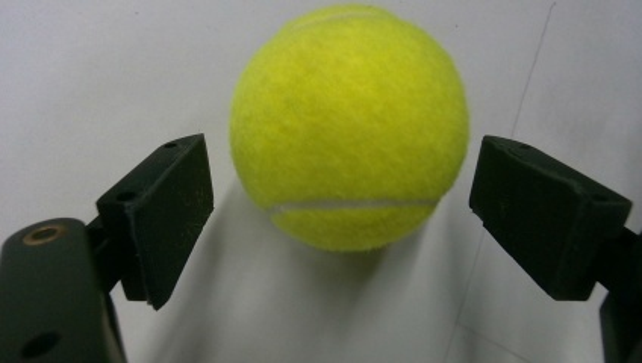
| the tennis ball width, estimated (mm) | 59 |
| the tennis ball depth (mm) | 67 |
